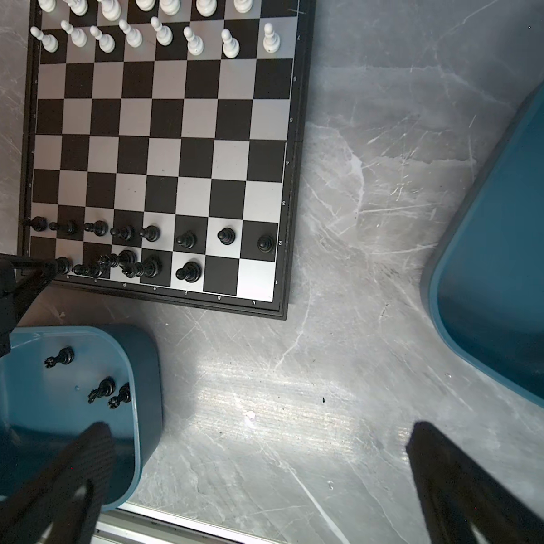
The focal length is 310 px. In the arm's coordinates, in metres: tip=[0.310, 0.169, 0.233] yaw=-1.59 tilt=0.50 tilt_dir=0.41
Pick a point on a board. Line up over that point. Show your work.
Board: pixel (165, 134)
Spot straight below the gripper: (305, 313)
Error right in the image ≈ -0.139 m
Error up in the image ≈ 0.170 m
Image right, in the arm's axes = (cos(yaw), sin(yaw)) = (cos(-1.59), sin(-1.59)) = (-0.019, -1.000)
Image up, in the arm's axes = (-sin(yaw), cos(yaw)) = (1.000, -0.019)
Move = error right × image right + error up × image up = -0.139 × (-0.019, -1.000) + 0.170 × (1.000, -0.019) = (0.173, 0.136) m
New position = tip + move = (0.310, 0.169) + (0.173, 0.136) = (0.483, 0.305) m
Length of the move = √(0.173² + 0.136²) = 0.220 m
Already lined up (within 0.02 m)? 0.220 ≥ 0.02, so no
